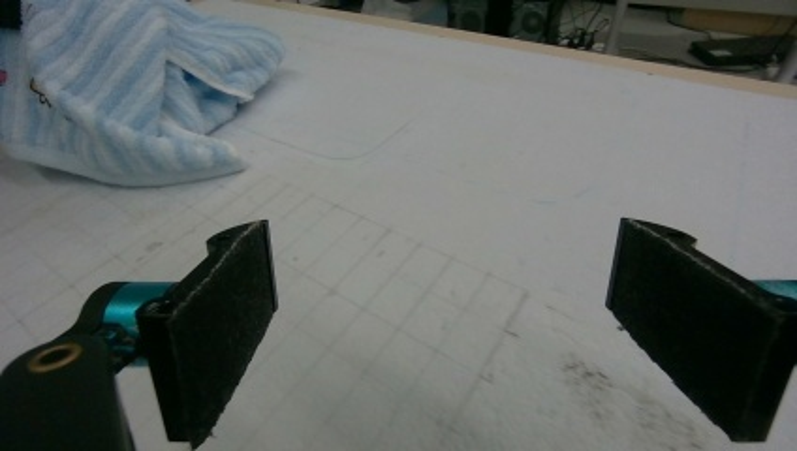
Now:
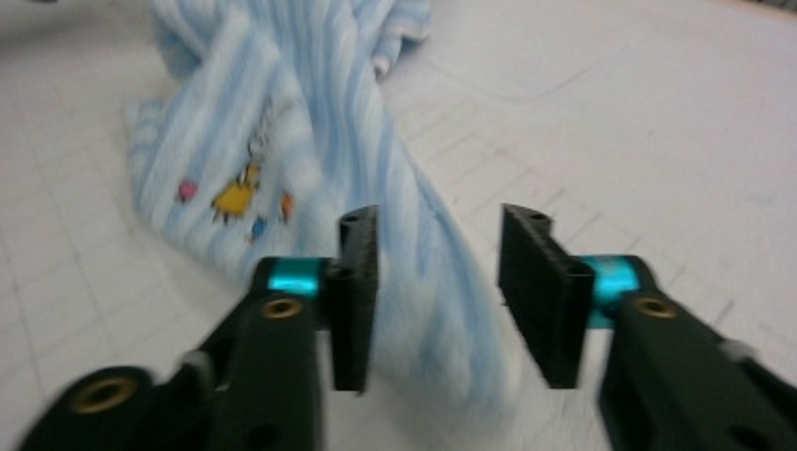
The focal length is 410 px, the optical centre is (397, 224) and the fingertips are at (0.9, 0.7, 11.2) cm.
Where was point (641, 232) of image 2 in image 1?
[455, 251]
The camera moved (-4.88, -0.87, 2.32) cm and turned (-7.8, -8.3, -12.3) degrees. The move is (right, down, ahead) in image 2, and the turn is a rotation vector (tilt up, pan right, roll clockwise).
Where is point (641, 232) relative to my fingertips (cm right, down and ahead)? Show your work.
In image 1: (455, 251)
Lens distortion: small
Corrected for the turn = (455, 251) rotated by (7.8, 8.3, 12.3) degrees = (515, 214)
Disparity in x = 515 - 641 = -126 px
Pixels from centre = 515 - 397 = 118 px
Depth = (focal length · move right - pixels from centre · move ahead) / disparity = (410 · (-4.88) - 118 · 2.32) / (-126) = (-2000.8 - 273.76) / (-126) = -2274.56 / (-126) = 18.1 cm
Right of the camera = (x - centre x) · depth / focal length = (641 - 397) · 18.1 / 410 = 10.8 cm
Down from the camera = (y - centre y) · depth / focal length = (232 - 224) · 18.1 / 410 = 0.4 cm
From the fingertips = (right, down, depth) - fingertips = (10.8, 0.4, 18.1) - (0.9, 0.7, 11.2) = (9.9, -0.3, 6.9) cm
Would the fingertips close on that exact spot? no
